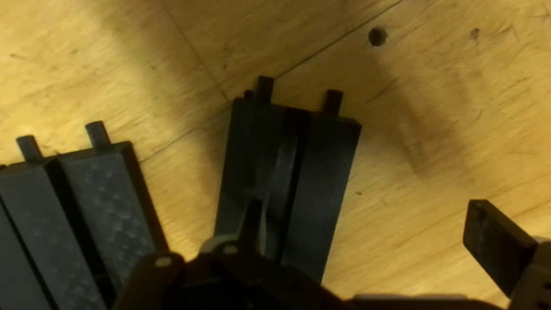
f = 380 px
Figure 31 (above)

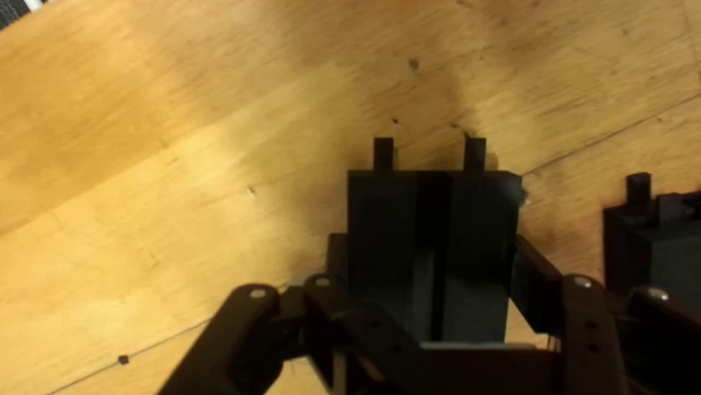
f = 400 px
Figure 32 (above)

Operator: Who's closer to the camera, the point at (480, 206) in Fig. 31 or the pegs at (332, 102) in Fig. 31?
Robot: the point at (480, 206) in Fig. 31
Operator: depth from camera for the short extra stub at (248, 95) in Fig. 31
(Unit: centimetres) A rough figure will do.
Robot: That's 19 cm.
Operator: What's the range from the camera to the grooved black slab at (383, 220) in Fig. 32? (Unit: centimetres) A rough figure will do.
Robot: Estimated at 14 cm.
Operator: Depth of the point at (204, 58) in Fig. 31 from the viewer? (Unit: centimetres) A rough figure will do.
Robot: The depth is 19 cm.
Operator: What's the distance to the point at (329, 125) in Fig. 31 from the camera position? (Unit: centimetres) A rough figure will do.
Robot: About 18 cm.
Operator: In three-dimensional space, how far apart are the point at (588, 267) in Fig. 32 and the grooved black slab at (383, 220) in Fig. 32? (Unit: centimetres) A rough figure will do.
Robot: Approximately 11 cm.
